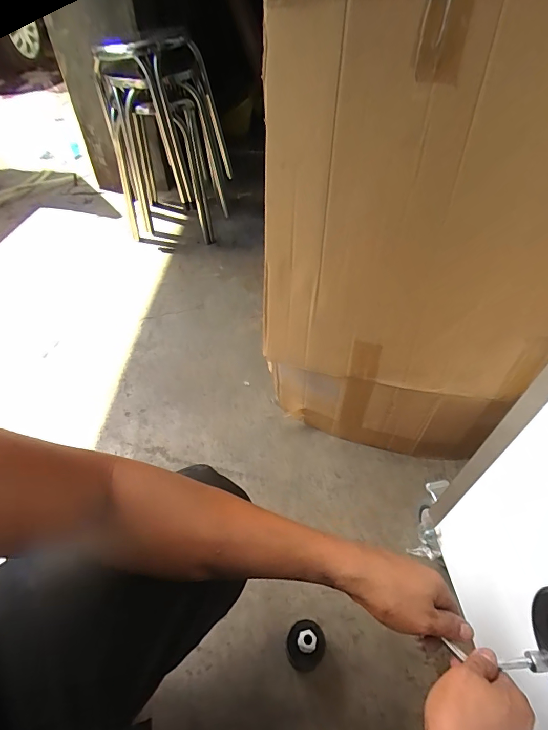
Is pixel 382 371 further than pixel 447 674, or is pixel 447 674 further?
pixel 382 371

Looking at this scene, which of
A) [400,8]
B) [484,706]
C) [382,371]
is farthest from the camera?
[382,371]

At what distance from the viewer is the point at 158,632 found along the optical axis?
414 millimetres

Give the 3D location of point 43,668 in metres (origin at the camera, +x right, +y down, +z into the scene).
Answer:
(-0.223, 0.294, 0.376)

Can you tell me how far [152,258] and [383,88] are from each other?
3.867 ft

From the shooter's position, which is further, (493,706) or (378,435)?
(378,435)

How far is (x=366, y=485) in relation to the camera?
0.841 metres

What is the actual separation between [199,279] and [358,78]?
0.919m

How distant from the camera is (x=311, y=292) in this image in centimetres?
68.8

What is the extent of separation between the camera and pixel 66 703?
37.2 cm

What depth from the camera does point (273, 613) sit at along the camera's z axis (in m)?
0.683

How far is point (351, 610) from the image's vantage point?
67.7cm

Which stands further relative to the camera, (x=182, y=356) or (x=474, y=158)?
(x=182, y=356)

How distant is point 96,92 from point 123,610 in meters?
1.468

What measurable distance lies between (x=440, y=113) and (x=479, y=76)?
52 mm

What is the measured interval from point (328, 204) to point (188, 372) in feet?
2.003

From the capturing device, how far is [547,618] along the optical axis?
1.264ft

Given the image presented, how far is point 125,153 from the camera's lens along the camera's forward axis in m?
1.328

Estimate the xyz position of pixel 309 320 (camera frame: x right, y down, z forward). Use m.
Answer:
(0.065, -0.082, 0.720)

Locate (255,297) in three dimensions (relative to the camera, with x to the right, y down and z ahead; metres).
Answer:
(-0.058, -0.216, 1.249)

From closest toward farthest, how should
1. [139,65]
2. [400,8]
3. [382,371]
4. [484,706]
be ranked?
[484,706], [400,8], [382,371], [139,65]

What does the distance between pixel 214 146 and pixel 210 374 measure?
2.829 feet

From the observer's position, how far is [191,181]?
4.228ft
